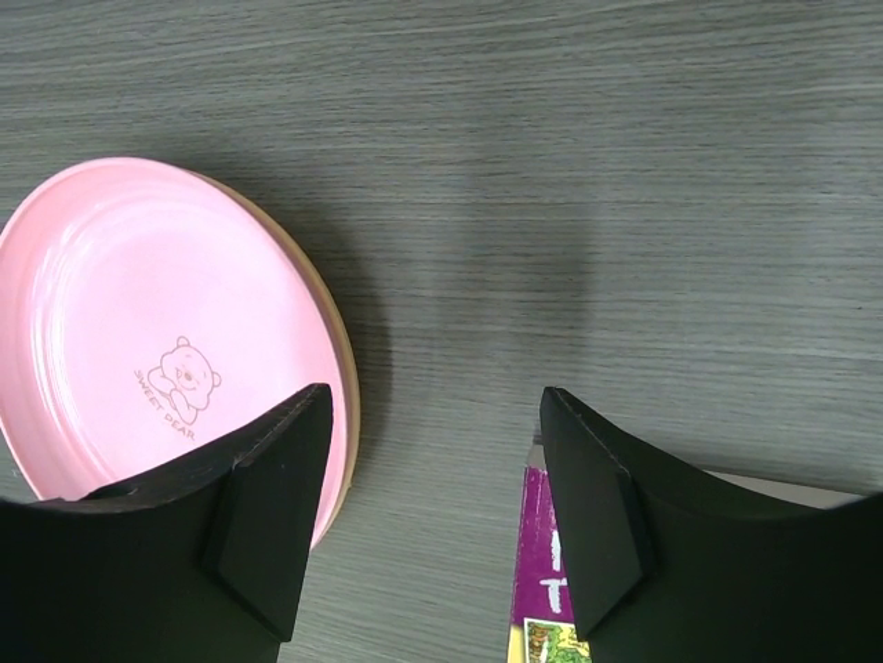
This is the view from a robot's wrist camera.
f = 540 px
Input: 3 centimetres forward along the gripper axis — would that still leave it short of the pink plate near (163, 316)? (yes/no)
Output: yes
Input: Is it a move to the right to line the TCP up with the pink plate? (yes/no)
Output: no
